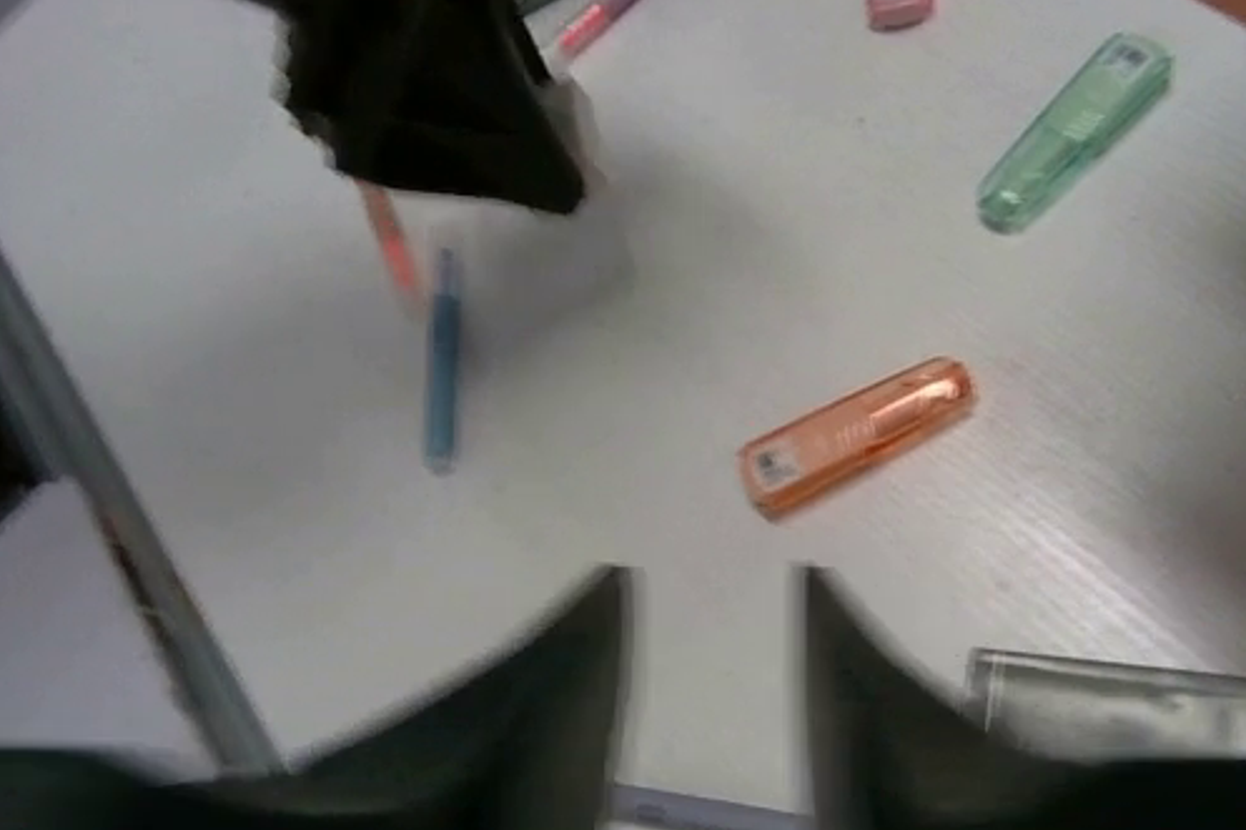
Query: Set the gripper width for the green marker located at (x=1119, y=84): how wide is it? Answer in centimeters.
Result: 2.6cm
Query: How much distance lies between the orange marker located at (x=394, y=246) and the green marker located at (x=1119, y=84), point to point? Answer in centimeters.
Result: 31.7cm
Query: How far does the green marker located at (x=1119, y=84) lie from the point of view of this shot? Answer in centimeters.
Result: 34.7cm
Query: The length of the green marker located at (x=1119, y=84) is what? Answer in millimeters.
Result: 87mm
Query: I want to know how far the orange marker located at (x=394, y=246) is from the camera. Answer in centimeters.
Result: 45.4cm
